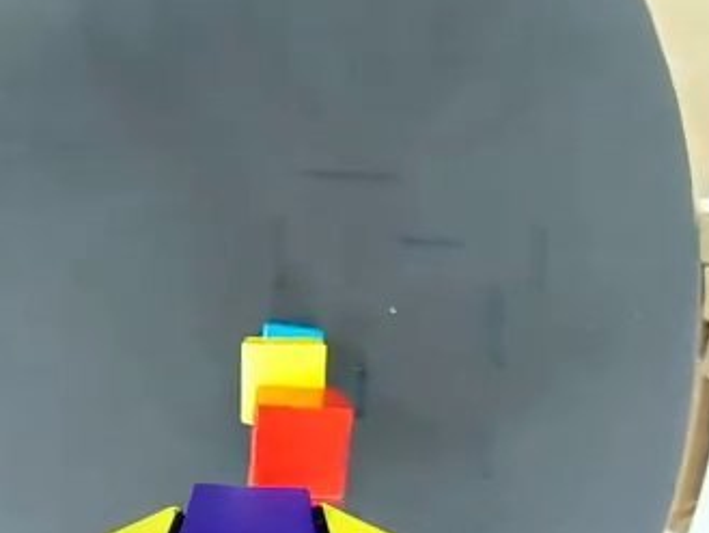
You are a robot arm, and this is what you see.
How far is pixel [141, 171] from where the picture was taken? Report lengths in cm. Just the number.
24.0

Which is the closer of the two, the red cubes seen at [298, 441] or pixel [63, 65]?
red cubes seen at [298, 441]

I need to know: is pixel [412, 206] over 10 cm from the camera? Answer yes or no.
Yes

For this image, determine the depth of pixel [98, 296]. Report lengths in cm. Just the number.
22.9

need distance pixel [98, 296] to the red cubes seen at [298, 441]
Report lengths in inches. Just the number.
6.6

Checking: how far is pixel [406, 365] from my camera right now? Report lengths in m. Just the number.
0.254

